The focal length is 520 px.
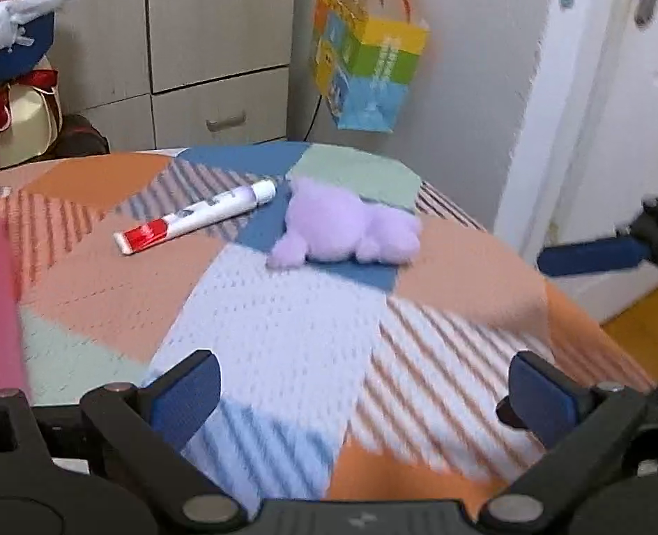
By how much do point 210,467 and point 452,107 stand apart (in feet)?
2.272

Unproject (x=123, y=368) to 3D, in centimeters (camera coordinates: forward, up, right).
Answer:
(29.1, -6.1, -12.3)

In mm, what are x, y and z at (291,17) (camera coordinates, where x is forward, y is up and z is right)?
(1093, 567, -93)

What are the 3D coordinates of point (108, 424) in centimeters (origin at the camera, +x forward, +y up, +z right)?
(8.4, -2.8, -3.9)

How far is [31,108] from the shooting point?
66.9 cm

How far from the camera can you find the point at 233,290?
1.136ft

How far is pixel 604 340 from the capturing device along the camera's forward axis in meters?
0.340

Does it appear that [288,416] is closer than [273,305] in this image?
Yes

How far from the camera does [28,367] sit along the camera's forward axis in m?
0.280

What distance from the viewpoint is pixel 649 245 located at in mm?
214

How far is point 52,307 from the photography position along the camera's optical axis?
1.051ft

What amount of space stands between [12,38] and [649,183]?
45.81 inches

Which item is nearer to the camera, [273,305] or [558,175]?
[273,305]

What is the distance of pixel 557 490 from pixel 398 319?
0.926 feet

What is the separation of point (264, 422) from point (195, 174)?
0.936 ft

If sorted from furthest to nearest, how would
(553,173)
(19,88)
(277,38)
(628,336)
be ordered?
(628,336), (277,38), (553,173), (19,88)

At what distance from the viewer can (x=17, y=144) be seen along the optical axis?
680 millimetres

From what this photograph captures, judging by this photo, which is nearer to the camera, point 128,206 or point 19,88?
point 128,206

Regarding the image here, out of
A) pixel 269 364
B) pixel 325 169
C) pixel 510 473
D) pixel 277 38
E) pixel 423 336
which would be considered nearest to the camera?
pixel 510 473

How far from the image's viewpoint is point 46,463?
0.066 meters

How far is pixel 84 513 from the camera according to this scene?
0.057 metres

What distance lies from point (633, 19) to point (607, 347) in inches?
22.19

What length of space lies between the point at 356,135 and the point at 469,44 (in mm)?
376
